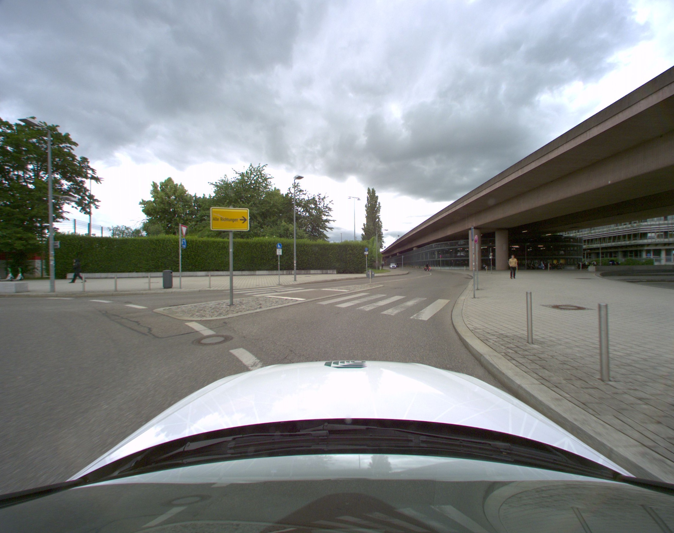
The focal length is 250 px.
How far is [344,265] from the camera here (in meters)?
31.1

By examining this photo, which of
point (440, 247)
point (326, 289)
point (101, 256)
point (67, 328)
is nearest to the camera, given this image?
point (67, 328)

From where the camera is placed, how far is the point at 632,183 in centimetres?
2103

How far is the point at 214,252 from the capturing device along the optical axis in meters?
25.8

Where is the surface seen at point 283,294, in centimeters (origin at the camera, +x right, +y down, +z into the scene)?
(-281, 141, 1205)

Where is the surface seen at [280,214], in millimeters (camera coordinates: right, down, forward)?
(-8532, -6857, 35027)

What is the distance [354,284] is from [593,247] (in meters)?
94.8

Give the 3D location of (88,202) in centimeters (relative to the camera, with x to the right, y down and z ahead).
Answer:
(-2598, -628, 2588)

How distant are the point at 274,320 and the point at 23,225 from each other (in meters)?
31.3

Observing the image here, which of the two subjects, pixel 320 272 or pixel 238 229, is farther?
pixel 320 272

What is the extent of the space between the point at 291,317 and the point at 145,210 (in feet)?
129

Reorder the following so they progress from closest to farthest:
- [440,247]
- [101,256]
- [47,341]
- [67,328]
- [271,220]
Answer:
1. [47,341]
2. [67,328]
3. [101,256]
4. [271,220]
5. [440,247]

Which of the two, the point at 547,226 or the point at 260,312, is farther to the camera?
the point at 547,226

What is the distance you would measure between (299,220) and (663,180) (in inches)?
1406

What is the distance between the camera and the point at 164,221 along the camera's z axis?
35.6 metres

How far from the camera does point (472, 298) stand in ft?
33.1

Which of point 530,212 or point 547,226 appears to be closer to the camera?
point 530,212

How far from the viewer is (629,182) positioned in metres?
20.9

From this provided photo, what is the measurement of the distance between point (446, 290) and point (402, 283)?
472cm

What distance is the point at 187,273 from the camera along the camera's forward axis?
83.6 ft

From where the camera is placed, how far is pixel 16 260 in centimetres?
2379

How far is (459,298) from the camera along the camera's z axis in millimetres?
10235

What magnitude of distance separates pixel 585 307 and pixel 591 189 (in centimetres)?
2310
